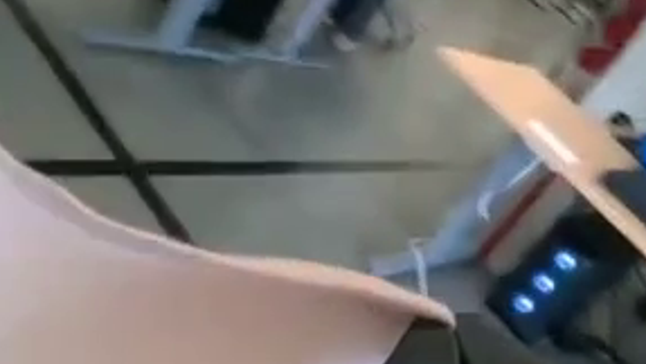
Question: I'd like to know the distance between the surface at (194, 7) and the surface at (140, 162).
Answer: 0.85 meters

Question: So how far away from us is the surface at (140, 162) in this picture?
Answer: 2.31 meters

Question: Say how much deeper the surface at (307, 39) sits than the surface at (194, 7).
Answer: 0.66 meters

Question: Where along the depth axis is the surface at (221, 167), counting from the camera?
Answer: 2.53 meters

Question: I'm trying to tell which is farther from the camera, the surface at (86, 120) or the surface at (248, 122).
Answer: the surface at (248, 122)

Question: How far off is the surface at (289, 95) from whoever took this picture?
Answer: 3.25 meters

